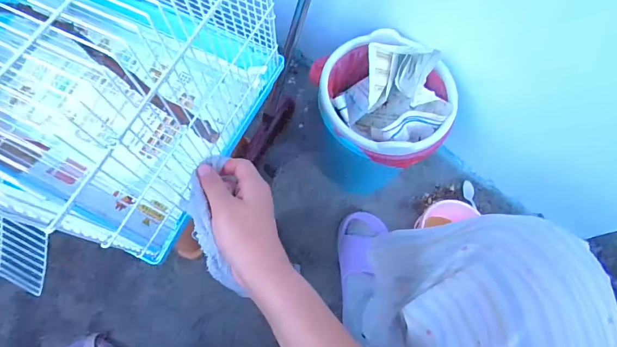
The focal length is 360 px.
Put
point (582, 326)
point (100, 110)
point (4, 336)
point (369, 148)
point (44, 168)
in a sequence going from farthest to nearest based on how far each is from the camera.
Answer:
point (4, 336) → point (369, 148) → point (100, 110) → point (44, 168) → point (582, 326)

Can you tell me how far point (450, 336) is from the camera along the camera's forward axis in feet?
0.999

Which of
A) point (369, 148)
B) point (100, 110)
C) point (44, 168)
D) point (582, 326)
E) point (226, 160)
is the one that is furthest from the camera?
point (369, 148)

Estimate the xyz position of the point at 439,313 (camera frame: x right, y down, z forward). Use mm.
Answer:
(115, 123, 315)

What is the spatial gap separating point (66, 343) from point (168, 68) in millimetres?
524

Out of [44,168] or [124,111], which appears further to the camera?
[124,111]

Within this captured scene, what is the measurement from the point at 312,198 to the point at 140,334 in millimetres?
426

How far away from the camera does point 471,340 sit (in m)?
0.290

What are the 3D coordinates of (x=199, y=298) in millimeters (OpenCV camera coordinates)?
(-217, 249, 717)

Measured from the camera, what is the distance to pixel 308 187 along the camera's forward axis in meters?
0.801

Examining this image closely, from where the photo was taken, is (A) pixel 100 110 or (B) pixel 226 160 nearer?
(B) pixel 226 160

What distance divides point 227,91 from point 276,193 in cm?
32.8

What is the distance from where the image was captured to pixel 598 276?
26.6cm

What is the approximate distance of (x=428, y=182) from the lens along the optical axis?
0.811 metres

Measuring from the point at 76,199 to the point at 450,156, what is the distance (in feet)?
2.377

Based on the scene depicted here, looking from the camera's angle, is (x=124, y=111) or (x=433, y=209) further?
(x=433, y=209)

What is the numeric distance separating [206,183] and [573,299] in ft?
1.040

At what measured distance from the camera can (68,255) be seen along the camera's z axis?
2.413ft

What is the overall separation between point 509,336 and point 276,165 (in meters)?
0.622

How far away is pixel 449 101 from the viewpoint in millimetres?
608

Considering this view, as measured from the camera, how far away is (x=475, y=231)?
32.6 centimetres

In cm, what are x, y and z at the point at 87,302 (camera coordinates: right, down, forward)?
(-42.6, 24.9, 69.4)

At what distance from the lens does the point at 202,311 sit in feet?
2.323
